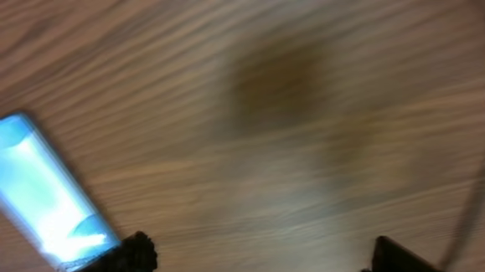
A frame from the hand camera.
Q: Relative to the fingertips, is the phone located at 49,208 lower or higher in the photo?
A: higher
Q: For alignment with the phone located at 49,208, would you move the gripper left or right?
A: left
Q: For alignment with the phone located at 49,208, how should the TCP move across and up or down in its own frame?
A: 20cm to the left / 8cm down
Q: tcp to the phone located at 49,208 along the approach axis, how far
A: 13cm
